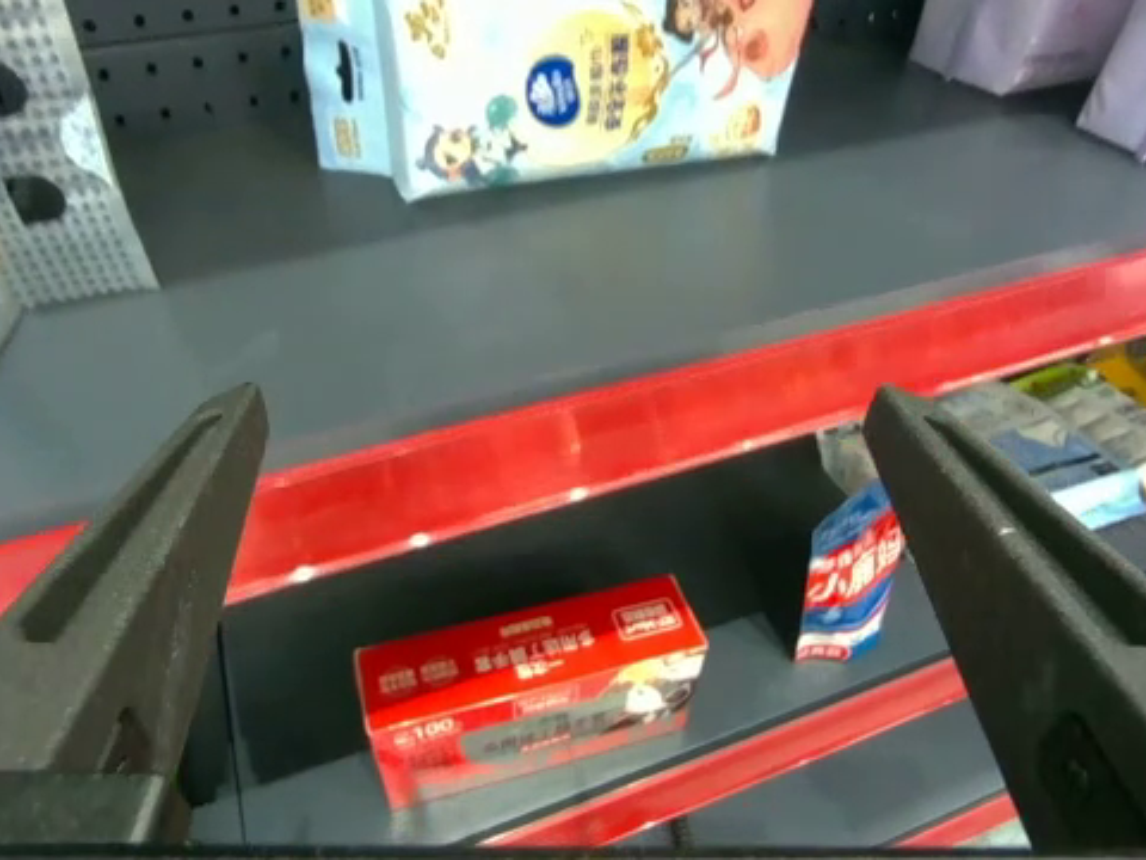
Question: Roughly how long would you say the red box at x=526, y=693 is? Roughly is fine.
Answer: 24 cm

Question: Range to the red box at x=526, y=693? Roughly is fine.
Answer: 52 cm

